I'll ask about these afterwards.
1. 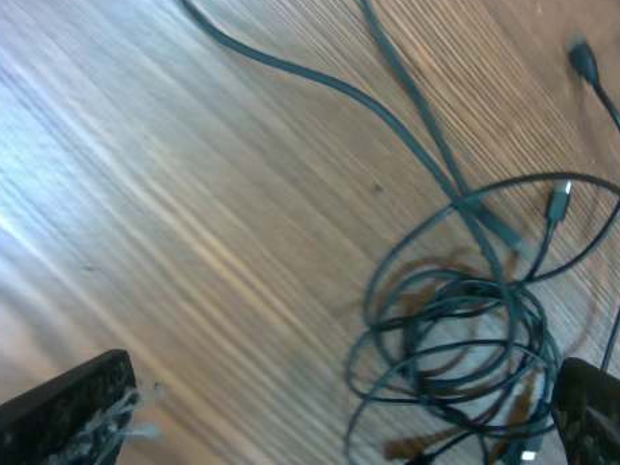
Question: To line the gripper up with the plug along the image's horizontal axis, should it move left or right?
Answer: right

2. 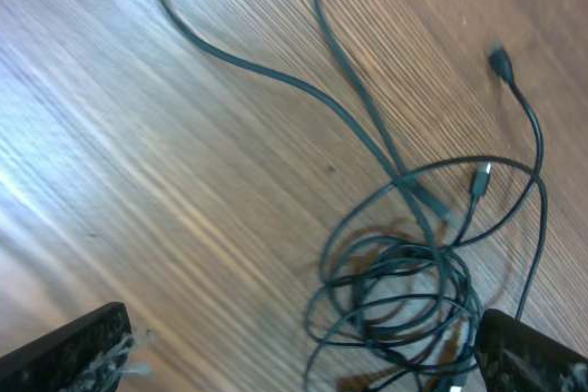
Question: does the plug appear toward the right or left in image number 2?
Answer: right

